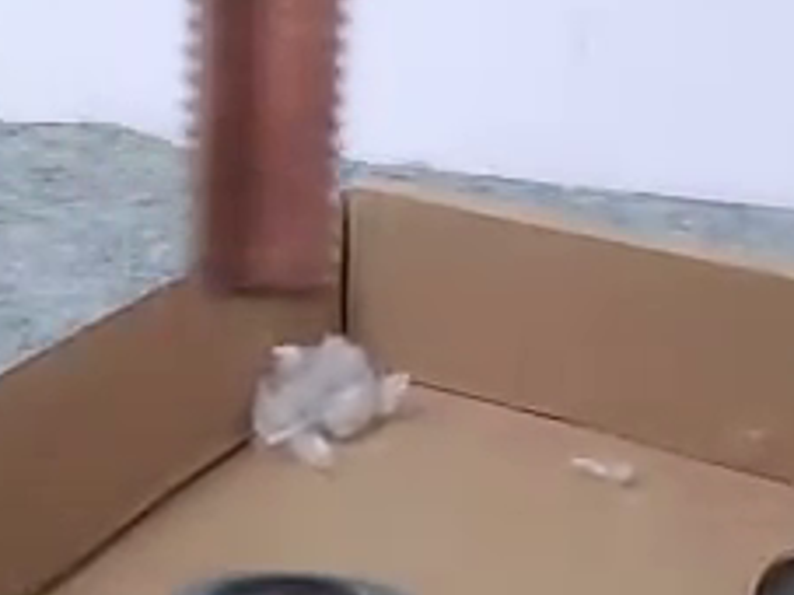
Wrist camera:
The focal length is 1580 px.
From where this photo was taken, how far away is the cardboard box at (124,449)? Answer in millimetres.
Roughly 284 mm.

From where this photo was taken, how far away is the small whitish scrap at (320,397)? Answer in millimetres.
Roughly 316 mm.

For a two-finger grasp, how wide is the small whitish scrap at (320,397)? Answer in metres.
Roughly 0.024 m.

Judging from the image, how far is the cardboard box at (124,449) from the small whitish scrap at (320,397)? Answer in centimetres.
Roughly 4.9 cm.

